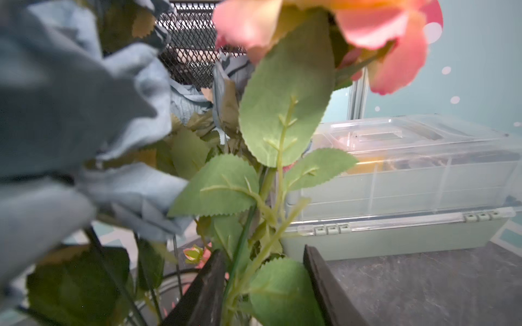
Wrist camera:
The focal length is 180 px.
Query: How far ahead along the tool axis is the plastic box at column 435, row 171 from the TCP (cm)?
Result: About 17.6 centimeters.
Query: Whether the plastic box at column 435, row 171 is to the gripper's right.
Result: Yes.
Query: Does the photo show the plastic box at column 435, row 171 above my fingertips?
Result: Yes.
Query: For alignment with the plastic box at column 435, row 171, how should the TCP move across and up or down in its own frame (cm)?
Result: Right 26.2 centimeters, then down 5.4 centimeters.
